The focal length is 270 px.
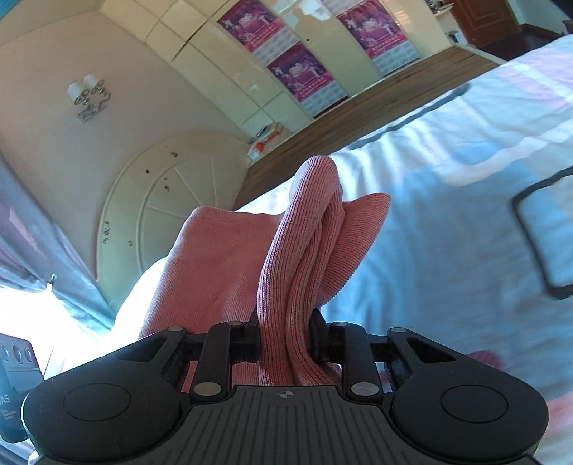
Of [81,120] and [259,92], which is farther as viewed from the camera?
[259,92]

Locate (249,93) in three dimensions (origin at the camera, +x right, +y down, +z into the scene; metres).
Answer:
(-0.333, -1.396, 2.120)

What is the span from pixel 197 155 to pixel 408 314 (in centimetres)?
188.7

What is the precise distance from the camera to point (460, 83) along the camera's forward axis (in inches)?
34.12

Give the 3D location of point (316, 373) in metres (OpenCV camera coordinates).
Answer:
(0.012, 0.049, 0.095)

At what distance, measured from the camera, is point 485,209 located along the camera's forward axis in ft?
0.638

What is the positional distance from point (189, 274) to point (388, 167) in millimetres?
292

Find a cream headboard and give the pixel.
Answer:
(168, 211)

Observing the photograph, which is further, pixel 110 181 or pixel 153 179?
pixel 153 179

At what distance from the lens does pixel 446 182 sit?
9.73 inches

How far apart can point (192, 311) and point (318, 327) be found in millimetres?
78

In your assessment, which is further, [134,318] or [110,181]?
[110,181]

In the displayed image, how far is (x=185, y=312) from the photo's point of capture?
0.141 metres

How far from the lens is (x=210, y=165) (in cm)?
184.7

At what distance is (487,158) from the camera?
218 millimetres

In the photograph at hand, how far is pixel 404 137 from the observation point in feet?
1.125

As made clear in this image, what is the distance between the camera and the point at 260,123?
2.338m

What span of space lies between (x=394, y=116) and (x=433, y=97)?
0.223 m
